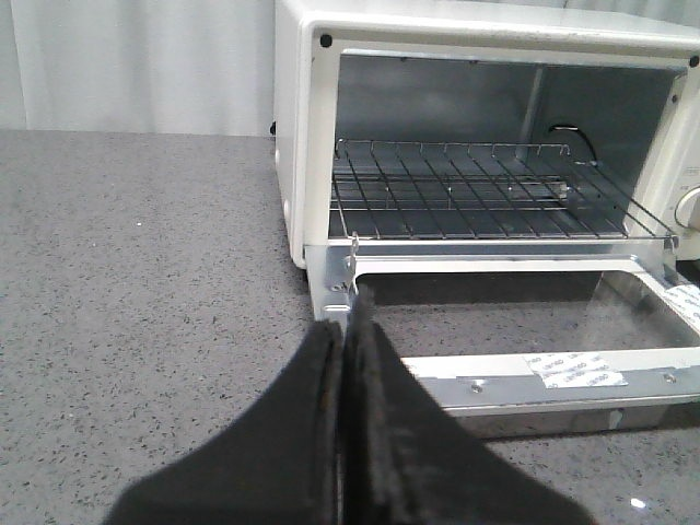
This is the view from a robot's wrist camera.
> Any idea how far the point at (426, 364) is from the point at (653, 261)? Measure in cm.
23.7 centimetres
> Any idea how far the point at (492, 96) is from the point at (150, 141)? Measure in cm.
43.4 centimetres
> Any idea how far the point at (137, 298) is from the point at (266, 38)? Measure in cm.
43.4 centimetres
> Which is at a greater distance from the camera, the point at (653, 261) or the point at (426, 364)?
The point at (653, 261)
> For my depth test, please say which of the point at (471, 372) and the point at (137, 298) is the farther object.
The point at (137, 298)
